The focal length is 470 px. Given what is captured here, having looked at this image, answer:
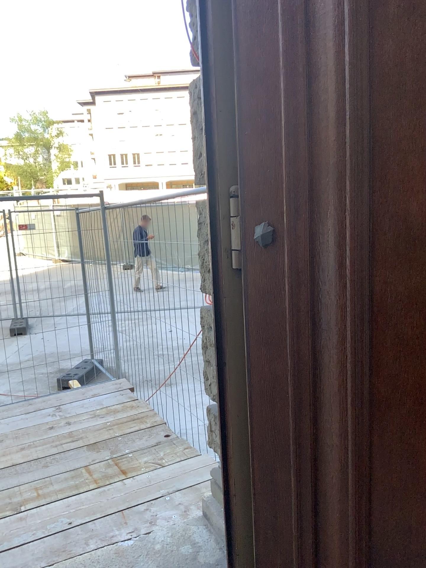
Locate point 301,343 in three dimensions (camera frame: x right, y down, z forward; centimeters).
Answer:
(23, 17, 121)

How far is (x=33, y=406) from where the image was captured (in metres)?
3.97

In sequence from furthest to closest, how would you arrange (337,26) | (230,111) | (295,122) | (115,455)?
1. (115,455)
2. (230,111)
3. (295,122)
4. (337,26)

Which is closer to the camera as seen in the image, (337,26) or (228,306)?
(337,26)

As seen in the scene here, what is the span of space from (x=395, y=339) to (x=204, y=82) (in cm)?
85

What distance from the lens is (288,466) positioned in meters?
1.28

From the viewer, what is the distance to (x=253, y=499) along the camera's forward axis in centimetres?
146

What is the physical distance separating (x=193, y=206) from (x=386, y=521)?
210cm

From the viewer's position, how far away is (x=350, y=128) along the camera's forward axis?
3.38ft

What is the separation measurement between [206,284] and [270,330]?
10.1 inches

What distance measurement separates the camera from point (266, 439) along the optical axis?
4.37ft

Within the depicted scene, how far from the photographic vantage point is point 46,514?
8.23 feet

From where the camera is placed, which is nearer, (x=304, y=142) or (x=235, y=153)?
(x=304, y=142)

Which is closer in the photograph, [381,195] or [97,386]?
[381,195]

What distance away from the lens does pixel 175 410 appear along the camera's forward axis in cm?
440

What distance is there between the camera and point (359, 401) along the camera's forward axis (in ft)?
3.67

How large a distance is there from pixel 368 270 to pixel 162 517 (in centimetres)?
195

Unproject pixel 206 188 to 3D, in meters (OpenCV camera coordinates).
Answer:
(-0.02, -0.26, 1.37)

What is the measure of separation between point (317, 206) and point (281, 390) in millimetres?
494

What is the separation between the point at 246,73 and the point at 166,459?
249 cm

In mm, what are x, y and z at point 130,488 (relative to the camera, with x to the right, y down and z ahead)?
(-462, 1198, 2693)

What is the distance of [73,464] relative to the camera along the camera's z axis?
3023mm

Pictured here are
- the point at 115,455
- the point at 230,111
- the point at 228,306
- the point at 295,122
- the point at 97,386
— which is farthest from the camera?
the point at 97,386
